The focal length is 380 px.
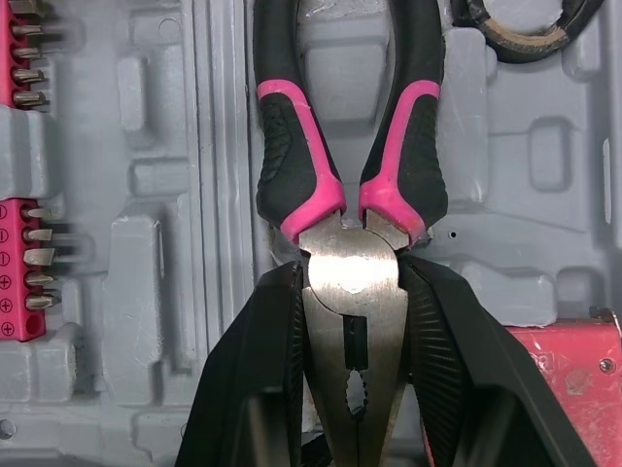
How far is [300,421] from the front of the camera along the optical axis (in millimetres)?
73

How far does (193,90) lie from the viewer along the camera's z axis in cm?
12.4

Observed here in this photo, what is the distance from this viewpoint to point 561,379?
11.1 centimetres

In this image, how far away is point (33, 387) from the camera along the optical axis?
12.7 centimetres

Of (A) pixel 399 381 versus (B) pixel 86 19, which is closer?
(A) pixel 399 381

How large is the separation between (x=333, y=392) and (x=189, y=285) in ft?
0.206

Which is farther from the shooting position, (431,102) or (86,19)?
(86,19)

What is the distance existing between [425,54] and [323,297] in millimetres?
72

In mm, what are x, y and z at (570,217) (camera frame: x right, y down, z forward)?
(81, -5, 121)

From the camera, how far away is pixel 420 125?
3.78 inches

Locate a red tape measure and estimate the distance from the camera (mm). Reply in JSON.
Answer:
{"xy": [560, 370], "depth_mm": 111}

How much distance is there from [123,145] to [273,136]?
0.067m

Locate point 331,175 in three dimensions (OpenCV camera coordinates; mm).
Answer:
(4, -14, 92)

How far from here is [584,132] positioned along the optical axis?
12.0cm

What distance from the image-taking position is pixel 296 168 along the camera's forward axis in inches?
3.60

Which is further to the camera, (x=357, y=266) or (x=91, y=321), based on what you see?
(x=91, y=321)

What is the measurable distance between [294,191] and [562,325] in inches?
3.56

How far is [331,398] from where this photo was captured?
8.6 centimetres
